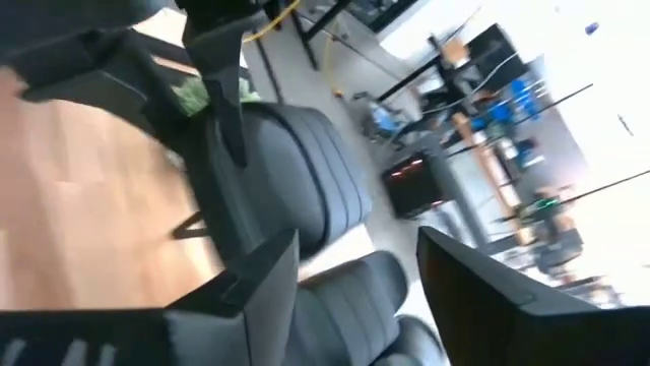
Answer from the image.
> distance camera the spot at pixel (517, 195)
120.9in.
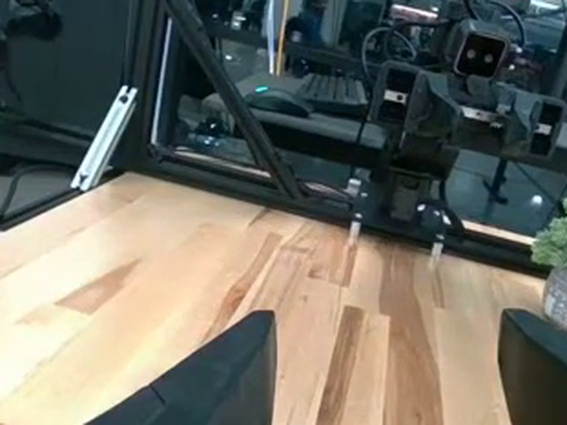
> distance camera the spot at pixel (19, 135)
32.5in.
